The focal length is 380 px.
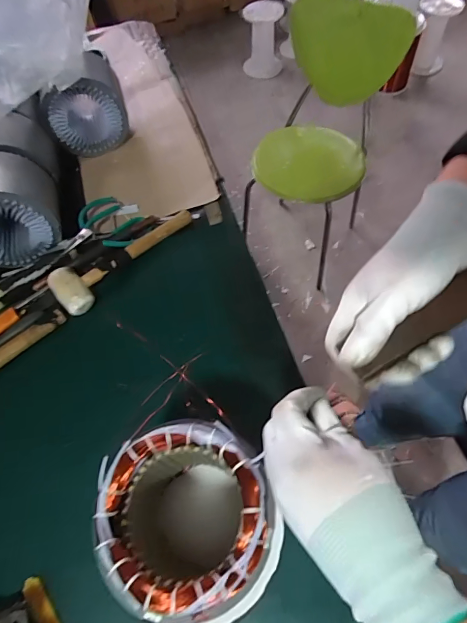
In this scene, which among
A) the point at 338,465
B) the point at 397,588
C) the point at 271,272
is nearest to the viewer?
the point at 397,588

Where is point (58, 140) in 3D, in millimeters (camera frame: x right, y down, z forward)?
(-350, -342, 769)

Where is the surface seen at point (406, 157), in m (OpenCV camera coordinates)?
(0.859, -0.765, 1.908)

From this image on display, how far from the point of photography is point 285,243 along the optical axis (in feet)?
5.32

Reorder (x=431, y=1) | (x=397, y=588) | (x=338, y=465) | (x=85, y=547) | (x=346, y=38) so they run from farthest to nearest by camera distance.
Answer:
(x=431, y=1)
(x=346, y=38)
(x=85, y=547)
(x=338, y=465)
(x=397, y=588)

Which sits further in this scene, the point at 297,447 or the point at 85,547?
the point at 85,547

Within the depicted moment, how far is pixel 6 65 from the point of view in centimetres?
63.4

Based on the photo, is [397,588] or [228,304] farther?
[228,304]

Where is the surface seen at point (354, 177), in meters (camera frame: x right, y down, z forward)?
(0.366, -0.405, 1.158)

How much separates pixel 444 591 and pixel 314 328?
122.9cm

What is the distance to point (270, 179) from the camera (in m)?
1.18

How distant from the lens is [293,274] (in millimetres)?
1548

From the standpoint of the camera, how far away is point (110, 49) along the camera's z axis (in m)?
1.03

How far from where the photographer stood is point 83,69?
2.244 ft

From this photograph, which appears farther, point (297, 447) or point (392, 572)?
point (297, 447)

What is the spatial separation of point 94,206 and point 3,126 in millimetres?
213

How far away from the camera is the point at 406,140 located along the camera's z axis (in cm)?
196.6

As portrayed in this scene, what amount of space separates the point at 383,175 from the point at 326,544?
1.94 m

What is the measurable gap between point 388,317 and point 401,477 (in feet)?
3.56

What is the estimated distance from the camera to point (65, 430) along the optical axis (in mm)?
606

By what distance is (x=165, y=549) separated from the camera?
16.87 inches

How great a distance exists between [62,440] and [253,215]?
1.33 meters

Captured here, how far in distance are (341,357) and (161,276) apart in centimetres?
40.9
